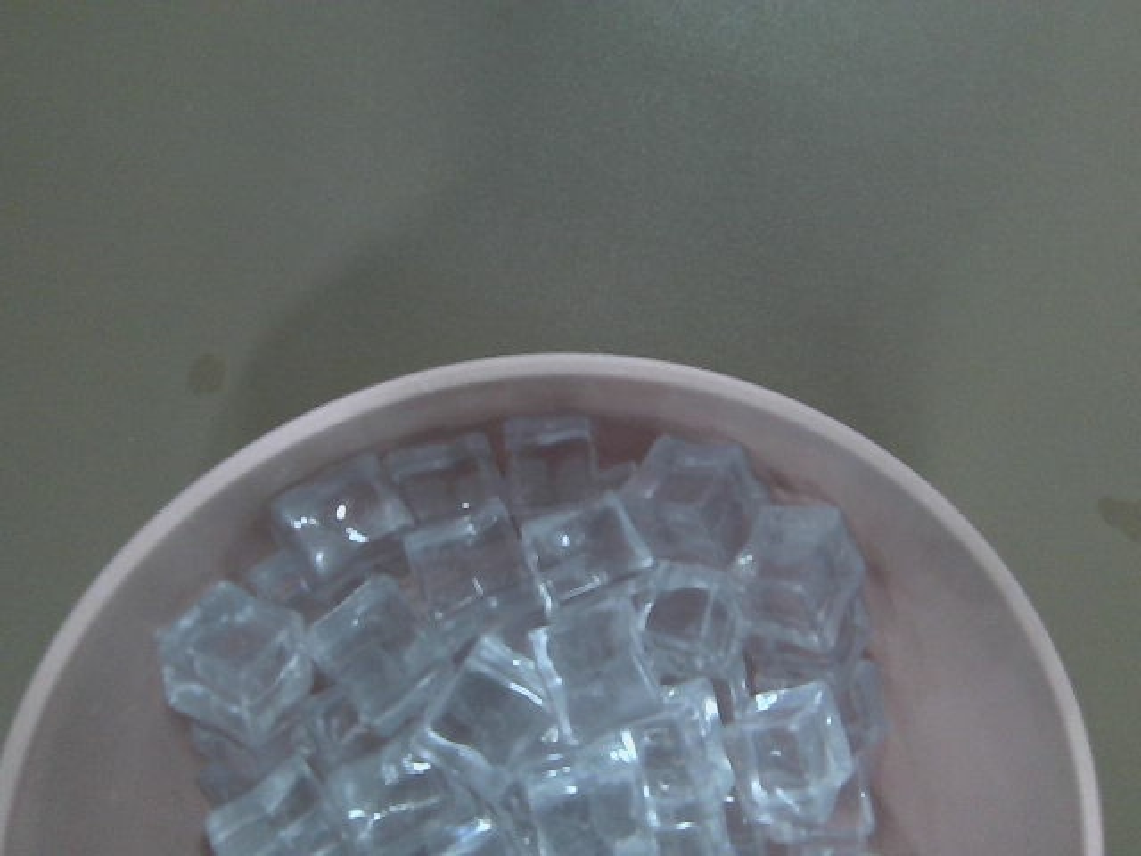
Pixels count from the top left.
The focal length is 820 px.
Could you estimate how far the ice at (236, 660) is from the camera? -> 172 mm
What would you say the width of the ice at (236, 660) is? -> 31 mm
